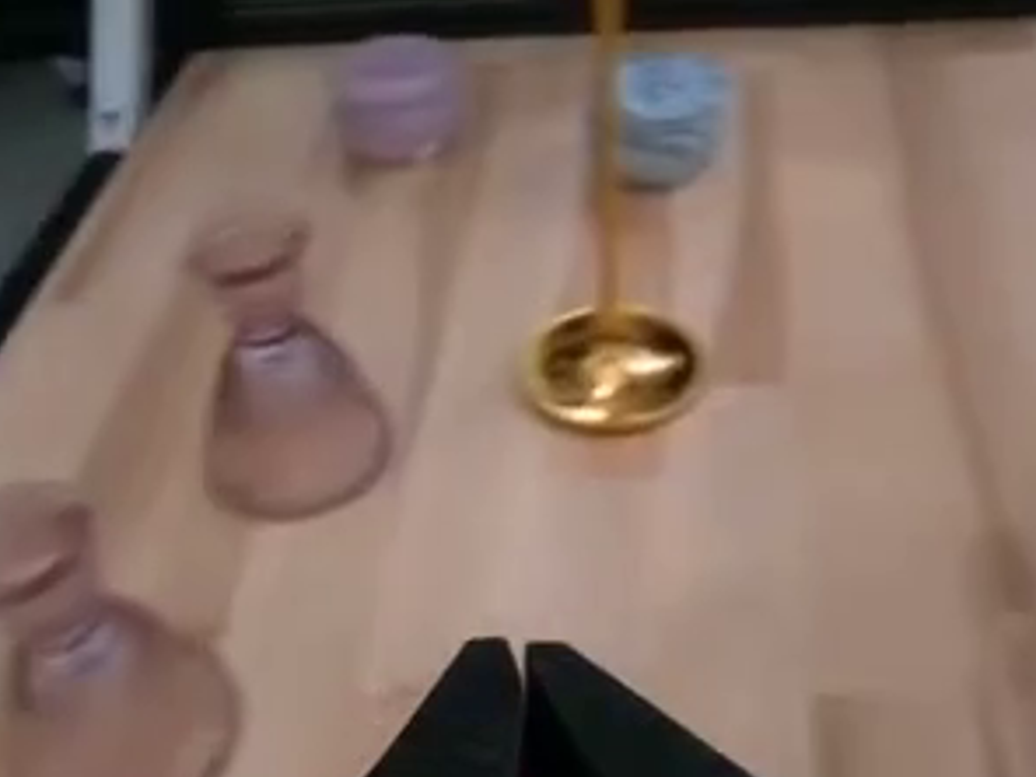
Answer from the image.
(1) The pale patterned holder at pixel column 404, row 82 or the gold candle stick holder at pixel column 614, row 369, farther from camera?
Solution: The pale patterned holder
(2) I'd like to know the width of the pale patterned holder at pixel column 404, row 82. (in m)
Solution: About 0.059 m
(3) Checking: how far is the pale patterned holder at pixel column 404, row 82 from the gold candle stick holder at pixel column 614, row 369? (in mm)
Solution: About 190 mm
